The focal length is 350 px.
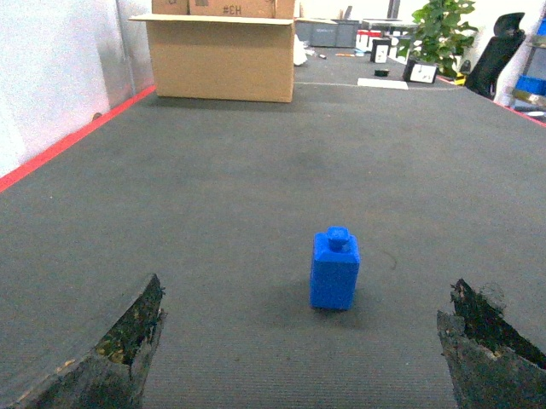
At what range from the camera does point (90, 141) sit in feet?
2.617

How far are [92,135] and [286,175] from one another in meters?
0.506

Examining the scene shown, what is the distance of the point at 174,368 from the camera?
0.317 meters

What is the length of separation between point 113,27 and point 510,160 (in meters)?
1.150

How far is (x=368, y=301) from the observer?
1.288 feet

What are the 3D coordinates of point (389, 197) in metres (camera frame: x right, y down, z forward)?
(0.191, -0.028, 0.608)

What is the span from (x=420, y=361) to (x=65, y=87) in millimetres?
928

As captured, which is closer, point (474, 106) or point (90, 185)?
point (90, 185)

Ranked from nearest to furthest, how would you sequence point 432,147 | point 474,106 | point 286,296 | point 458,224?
point 286,296 → point 458,224 → point 432,147 → point 474,106

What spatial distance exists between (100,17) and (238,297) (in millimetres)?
977

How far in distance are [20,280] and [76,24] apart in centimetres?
74.3

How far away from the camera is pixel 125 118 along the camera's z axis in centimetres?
94.6

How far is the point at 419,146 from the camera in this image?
33.14 inches

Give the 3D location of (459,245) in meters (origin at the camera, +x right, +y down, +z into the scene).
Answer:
(0.254, 0.047, 0.490)

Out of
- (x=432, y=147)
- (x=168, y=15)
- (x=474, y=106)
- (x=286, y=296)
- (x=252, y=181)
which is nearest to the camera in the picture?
(x=286, y=296)

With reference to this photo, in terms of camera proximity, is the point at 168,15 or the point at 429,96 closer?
the point at 168,15

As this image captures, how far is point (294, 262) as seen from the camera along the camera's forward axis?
0.448m

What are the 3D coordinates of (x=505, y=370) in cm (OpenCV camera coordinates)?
(4.9, 3.5, 7.5)

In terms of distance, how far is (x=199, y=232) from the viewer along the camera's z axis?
19.62 inches

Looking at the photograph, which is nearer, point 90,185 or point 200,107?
point 90,185

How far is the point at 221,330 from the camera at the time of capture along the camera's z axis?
0.355m

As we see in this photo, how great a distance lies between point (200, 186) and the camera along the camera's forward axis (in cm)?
62.3

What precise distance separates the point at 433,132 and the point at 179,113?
2.367ft
